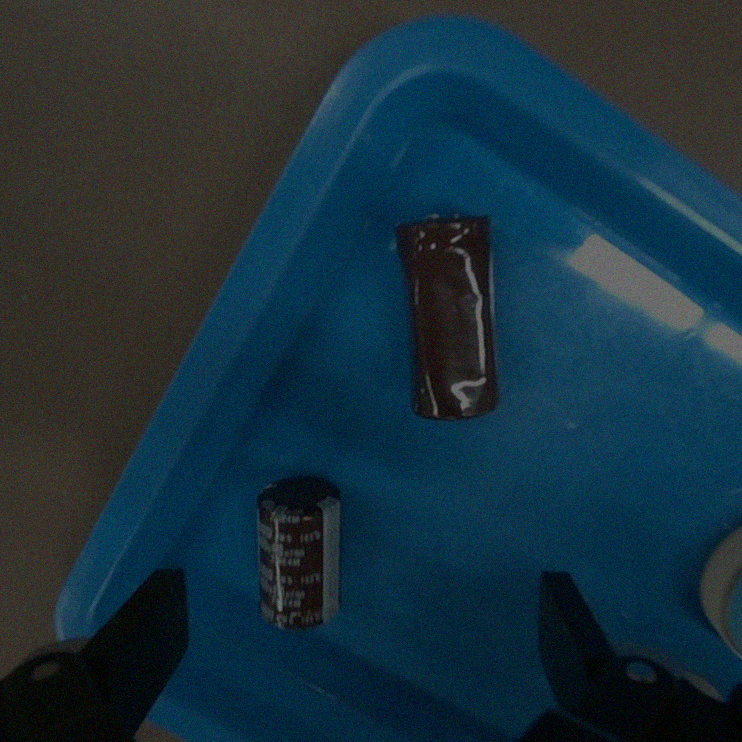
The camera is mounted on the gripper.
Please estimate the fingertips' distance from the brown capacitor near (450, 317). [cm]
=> 8
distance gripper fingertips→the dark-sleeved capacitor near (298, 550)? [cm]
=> 4
